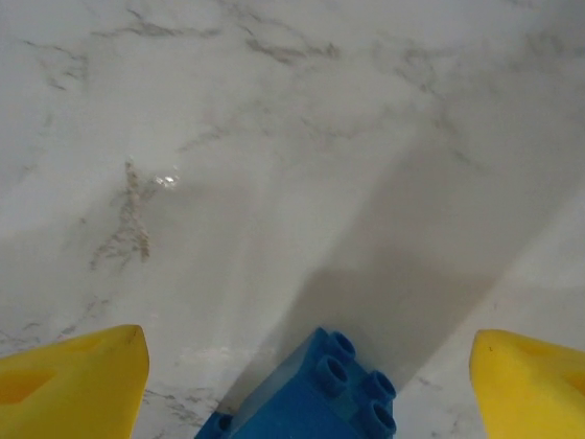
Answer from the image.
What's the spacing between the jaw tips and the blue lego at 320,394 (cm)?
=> 1.4 cm.
